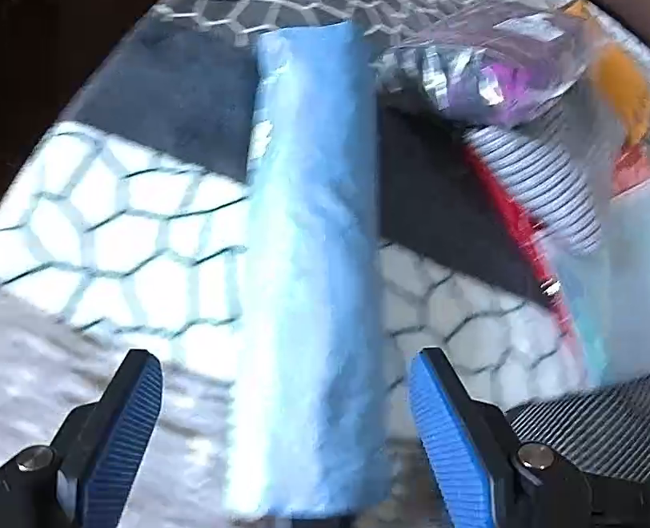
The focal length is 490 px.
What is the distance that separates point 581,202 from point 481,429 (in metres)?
0.208

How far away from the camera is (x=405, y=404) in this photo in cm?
22.2

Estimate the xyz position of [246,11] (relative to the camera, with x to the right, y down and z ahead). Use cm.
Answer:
(-4.9, -16.3, 28.9)

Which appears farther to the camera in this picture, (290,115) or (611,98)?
(611,98)

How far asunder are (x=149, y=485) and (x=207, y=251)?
0.105 metres

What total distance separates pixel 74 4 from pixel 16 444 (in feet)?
2.782

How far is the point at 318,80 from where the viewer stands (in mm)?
212

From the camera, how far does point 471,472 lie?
0.267ft

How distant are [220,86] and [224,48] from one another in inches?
1.28

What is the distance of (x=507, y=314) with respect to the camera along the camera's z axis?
26.1 cm

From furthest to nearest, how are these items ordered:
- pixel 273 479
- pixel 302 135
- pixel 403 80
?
pixel 403 80 > pixel 302 135 > pixel 273 479

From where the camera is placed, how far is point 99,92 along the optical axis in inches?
9.05

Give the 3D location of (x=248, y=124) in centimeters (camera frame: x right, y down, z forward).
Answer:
(-4.0, -7.4, 25.3)

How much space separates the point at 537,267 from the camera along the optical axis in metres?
0.278

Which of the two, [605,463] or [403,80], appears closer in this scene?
[605,463]

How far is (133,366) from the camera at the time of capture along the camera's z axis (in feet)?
0.343

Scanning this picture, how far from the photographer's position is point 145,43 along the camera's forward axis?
0.252 m

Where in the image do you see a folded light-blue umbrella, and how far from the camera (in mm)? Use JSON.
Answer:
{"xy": [311, 257], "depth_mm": 183}
